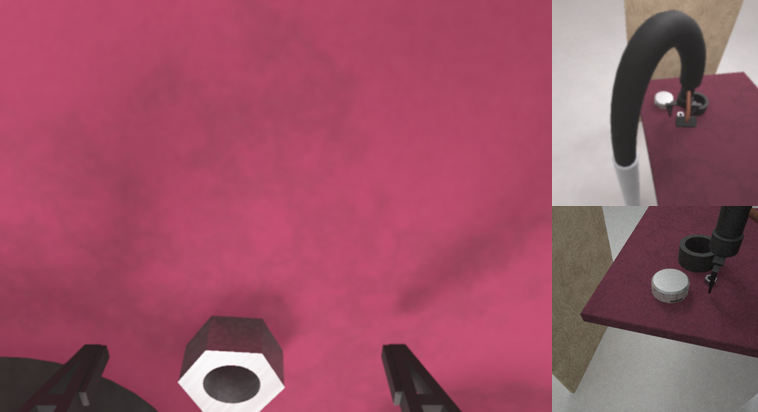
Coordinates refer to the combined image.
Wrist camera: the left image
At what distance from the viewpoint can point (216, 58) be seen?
0.09 meters

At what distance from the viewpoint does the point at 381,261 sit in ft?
0.39

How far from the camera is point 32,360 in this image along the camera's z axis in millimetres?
135

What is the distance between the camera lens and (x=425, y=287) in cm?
12.4

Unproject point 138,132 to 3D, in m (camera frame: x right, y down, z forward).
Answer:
(-0.032, -0.017, 0.100)

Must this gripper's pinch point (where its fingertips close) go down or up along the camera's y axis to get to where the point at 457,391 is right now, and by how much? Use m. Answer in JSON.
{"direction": "down", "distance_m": 0.022}

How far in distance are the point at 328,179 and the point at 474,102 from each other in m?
0.04

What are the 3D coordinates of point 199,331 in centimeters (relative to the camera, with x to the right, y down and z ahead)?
(-2.2, 3.7, 12.9)

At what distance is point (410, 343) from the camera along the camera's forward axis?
0.442 feet

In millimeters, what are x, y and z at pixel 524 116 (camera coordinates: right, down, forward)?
(56, -21, 100)

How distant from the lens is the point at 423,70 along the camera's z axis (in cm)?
9.4

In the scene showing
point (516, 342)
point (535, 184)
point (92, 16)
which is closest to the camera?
point (92, 16)

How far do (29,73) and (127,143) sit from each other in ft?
0.08

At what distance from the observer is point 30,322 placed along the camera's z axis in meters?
0.13

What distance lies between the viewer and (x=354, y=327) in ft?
0.43

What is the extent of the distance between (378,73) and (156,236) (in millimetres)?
68

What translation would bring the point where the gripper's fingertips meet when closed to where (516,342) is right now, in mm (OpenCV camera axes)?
(83, 2, 12)

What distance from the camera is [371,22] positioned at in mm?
90

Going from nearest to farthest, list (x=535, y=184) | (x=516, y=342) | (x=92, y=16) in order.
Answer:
(x=92, y=16) → (x=535, y=184) → (x=516, y=342)

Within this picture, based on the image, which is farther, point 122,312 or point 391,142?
point 122,312

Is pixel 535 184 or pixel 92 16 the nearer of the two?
pixel 92 16

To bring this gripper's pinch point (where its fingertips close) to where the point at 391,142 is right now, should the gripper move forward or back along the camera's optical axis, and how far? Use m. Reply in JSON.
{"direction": "back", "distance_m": 0.021}

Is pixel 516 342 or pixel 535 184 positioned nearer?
pixel 535 184

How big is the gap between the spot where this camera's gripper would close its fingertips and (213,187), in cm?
4.8

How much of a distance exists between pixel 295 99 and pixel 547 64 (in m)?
0.06

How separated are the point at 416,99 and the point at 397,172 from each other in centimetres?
1.8

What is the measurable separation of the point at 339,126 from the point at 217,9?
0.04 metres
